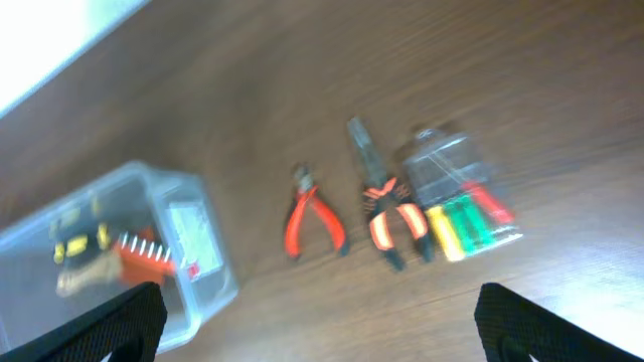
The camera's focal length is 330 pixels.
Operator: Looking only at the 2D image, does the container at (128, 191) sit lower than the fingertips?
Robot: No.
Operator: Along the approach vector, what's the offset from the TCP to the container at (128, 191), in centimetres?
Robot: 33.4 cm in the pointing direction.
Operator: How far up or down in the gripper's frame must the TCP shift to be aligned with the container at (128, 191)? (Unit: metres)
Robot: The gripper should go 0.133 m down.
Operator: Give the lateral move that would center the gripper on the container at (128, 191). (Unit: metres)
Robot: My estimate is 0.270 m to the left.
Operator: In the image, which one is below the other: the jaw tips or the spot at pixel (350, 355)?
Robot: In the image, the spot at pixel (350, 355) is below the jaw tips.
